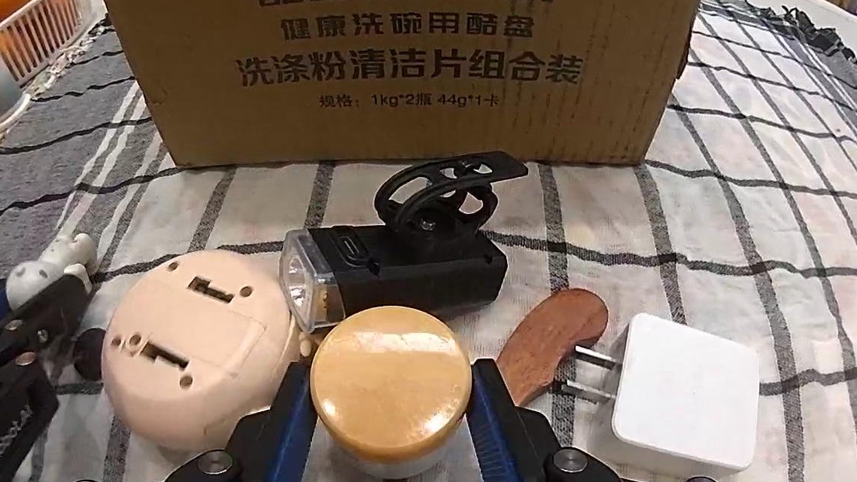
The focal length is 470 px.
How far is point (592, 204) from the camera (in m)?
0.188
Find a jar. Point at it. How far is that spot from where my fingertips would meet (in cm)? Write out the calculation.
Where the fingertips would meet: pixel (393, 383), depth ~ 12.9 cm
Jar: pixel (393, 394), depth ~ 10.2 cm
Forward = object depth - fingertip depth = 10.2 - 12.9 = -2.7 cm
Right of the fingertips ~ 0.0 cm
Down from the fingertips ~ -0.5 cm
Total distance = sqrt(forward**2 + right**2 + down**2) = sqrt((-2.7)**2 + 0.0**2 + (-0.5)**2) = 2.7 cm
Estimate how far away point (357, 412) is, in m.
0.098
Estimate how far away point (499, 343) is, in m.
0.155
